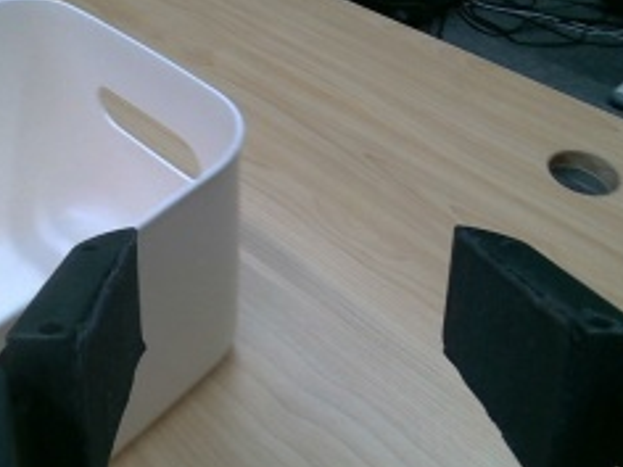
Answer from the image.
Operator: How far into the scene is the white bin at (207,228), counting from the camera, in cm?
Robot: ~21.1 cm
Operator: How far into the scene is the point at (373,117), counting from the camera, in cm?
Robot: ~47.0 cm
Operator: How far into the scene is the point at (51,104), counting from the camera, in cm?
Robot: ~30.8 cm
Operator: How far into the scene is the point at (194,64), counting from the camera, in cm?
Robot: ~50.7 cm
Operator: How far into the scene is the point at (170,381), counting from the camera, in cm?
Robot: ~26.3 cm
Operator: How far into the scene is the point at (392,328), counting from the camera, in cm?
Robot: ~33.6 cm
